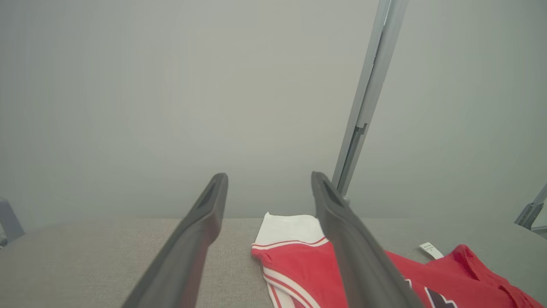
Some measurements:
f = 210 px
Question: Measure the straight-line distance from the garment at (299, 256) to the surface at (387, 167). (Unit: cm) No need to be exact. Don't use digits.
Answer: fifty-four centimetres

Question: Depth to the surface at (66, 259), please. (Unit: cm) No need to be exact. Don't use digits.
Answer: twenty-seven centimetres

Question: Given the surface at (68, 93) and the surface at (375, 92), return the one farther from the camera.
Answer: the surface at (375, 92)

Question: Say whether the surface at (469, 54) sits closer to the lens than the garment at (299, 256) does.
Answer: no

